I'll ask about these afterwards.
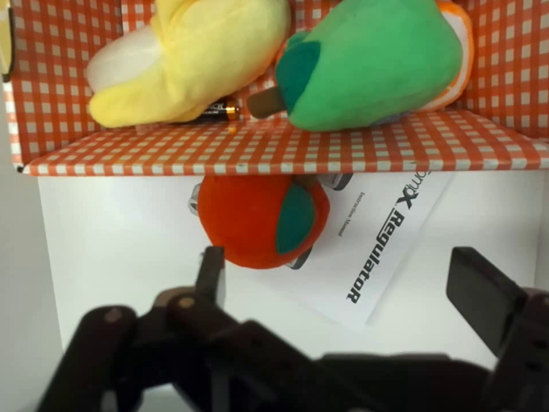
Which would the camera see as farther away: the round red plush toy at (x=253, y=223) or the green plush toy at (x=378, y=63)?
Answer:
The round red plush toy
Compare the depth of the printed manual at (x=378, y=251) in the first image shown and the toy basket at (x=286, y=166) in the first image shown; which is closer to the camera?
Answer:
The toy basket
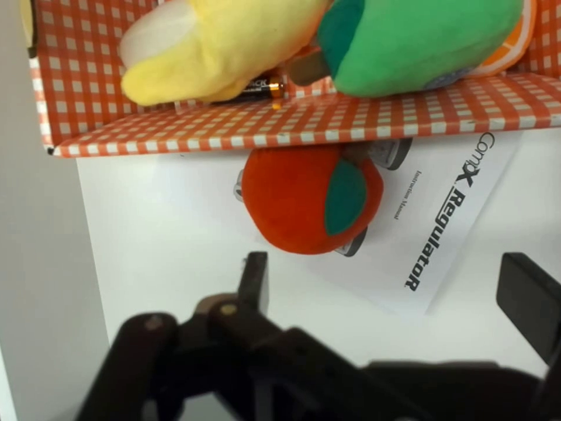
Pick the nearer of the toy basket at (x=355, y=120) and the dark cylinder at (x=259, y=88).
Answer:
The toy basket
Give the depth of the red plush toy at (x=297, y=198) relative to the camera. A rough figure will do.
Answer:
Approx. 22 centimeters
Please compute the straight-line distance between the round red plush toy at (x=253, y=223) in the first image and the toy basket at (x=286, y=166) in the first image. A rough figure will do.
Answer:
Approx. 5 centimeters
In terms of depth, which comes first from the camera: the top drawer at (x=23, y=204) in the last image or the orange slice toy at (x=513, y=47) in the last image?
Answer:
The orange slice toy
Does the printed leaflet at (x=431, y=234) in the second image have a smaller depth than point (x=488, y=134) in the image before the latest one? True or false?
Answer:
False
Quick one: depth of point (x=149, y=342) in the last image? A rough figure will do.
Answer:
Approx. 10 centimeters
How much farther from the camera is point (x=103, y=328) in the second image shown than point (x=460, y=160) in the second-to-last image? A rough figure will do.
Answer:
19 centimeters
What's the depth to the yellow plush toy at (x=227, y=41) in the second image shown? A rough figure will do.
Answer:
Approx. 22 centimeters
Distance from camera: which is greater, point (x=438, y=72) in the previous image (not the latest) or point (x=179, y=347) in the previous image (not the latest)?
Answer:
Point (x=438, y=72) in the previous image (not the latest)
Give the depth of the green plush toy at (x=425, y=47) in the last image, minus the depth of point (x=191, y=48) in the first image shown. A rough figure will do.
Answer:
-6 centimeters
